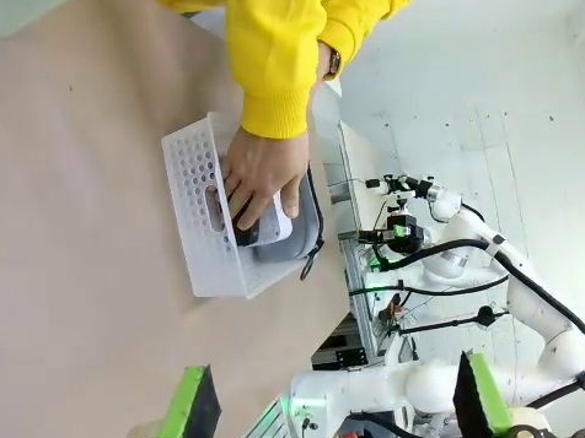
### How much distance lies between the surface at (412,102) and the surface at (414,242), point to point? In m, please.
About 2.48 metres

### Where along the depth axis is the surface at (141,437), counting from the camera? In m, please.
About 0.10 metres

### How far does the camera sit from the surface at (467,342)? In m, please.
About 3.13 metres

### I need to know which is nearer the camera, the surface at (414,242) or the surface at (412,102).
The surface at (414,242)

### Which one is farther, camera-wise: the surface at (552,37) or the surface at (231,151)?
The surface at (552,37)

